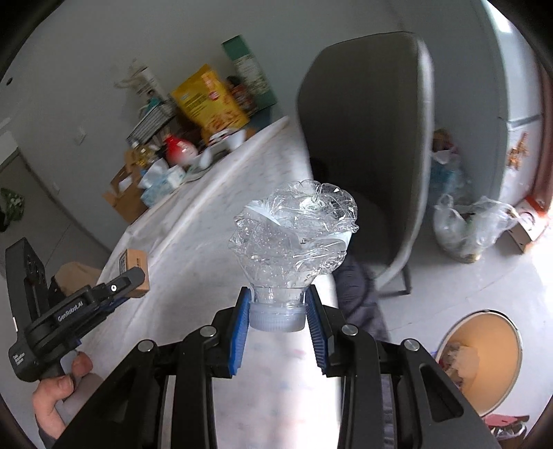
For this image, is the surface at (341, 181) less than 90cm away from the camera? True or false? true
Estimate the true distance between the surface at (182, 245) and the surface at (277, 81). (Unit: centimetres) 81.2cm
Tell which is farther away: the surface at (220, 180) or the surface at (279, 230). the surface at (220, 180)
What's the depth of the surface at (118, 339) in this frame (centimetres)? 26.3cm
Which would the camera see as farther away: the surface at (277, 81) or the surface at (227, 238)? the surface at (277, 81)
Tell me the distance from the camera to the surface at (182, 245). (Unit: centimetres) 33.5cm
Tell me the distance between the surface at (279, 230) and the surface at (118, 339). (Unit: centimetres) 36.3cm
